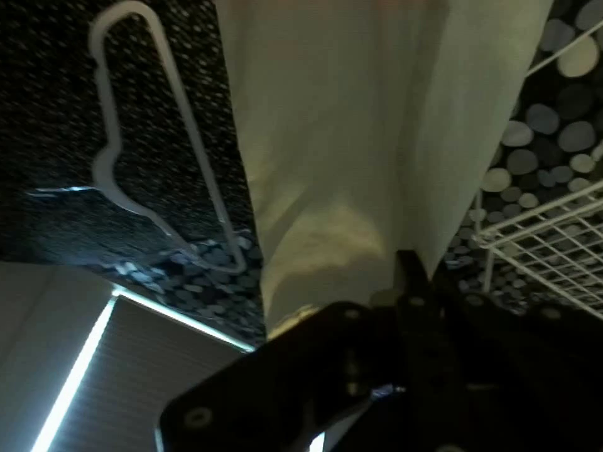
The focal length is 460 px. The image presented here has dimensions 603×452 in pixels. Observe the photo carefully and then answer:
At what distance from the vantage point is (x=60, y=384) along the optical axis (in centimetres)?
91.5

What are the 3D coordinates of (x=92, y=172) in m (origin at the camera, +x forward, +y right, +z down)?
(0.616, -0.269, -0.069)

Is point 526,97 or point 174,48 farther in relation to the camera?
point 526,97

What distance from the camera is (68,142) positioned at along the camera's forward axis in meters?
0.574

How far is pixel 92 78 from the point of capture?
0.494 metres

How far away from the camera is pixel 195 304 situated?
112.8 cm

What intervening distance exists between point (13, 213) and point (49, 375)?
1.140 ft

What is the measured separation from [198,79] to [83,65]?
11.5cm

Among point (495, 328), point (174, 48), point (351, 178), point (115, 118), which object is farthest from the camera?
point (115, 118)

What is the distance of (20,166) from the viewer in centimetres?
62.8

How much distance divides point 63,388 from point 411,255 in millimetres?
957

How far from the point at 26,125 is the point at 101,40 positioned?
17.6 centimetres

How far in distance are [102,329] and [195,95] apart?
73.4 cm

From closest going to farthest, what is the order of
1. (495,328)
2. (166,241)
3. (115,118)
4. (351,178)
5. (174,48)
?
(495,328) < (351,178) < (174,48) < (115,118) < (166,241)

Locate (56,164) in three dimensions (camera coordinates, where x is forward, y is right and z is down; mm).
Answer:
(614, -312, -78)

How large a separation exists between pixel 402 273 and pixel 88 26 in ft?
1.415

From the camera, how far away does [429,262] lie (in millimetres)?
152

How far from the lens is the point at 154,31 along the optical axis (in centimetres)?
44.4

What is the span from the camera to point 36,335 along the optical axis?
910 millimetres

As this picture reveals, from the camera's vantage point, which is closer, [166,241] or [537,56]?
[537,56]

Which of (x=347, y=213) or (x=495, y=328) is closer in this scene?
(x=495, y=328)

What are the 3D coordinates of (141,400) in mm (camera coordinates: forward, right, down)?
(1064, -358, 393)

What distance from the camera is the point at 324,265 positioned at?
0.187 metres
